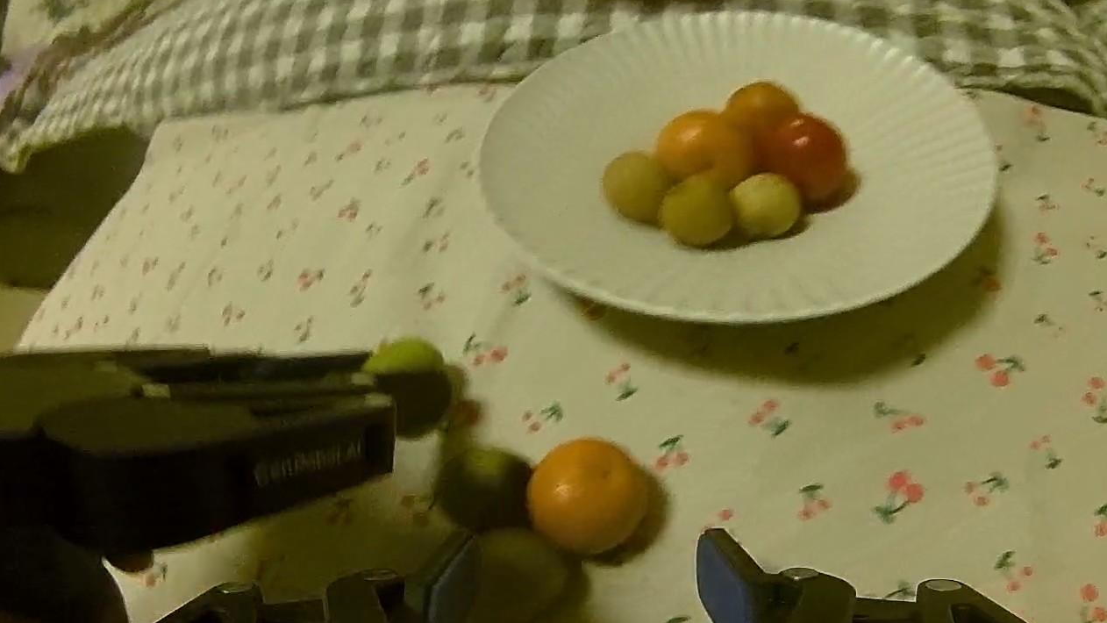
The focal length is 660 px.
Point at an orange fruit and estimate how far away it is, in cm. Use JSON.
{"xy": [586, 496], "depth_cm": 18.2}
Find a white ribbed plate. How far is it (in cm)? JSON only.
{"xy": [917, 144], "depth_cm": 23.9}
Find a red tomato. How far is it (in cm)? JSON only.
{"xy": [805, 152], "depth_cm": 23.3}
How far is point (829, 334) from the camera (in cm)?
22.6
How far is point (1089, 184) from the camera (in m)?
0.239
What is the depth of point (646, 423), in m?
0.220
